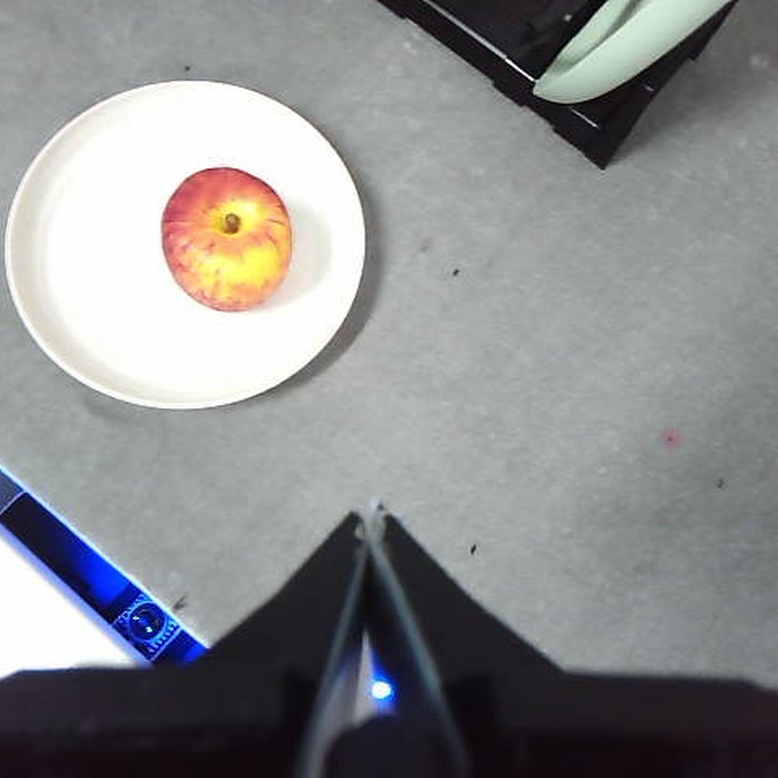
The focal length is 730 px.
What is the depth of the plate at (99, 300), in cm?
41.0
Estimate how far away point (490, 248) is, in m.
0.450
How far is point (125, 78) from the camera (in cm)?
46.6
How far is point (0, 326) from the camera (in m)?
0.425
